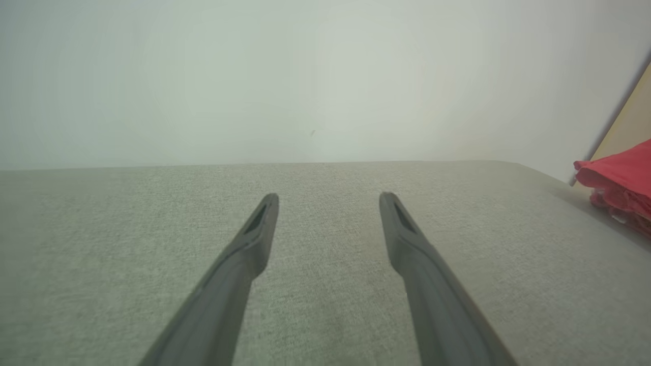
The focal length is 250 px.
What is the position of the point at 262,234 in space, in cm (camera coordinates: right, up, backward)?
(-2.2, -1.4, -8.4)

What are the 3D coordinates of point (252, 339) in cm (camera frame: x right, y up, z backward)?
(-3.5, -7.0, -11.6)

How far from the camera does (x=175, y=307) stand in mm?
122

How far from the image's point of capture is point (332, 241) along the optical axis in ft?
0.610

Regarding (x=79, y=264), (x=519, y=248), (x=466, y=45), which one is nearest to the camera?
(x=79, y=264)

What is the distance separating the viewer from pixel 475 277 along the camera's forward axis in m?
0.179

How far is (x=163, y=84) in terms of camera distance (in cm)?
35.8

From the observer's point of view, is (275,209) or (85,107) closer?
(275,209)

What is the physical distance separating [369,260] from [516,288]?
11.3 centimetres

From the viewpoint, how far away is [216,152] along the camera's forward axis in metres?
0.438

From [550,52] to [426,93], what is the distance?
1.397 ft

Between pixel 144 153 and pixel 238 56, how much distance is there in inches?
8.60

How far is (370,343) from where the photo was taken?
12.4 cm

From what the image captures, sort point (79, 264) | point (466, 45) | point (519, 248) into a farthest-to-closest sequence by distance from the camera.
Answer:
point (466, 45), point (519, 248), point (79, 264)

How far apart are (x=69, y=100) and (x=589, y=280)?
63.4 cm

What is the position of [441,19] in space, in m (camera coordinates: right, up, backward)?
(0.233, 0.356, -0.481)

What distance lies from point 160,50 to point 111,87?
0.088m

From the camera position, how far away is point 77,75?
311 mm

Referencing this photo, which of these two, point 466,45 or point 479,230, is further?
point 466,45

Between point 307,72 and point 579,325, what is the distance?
46.2 cm

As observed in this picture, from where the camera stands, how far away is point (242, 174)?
272mm

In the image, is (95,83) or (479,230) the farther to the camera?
(95,83)

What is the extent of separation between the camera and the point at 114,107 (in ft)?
1.135
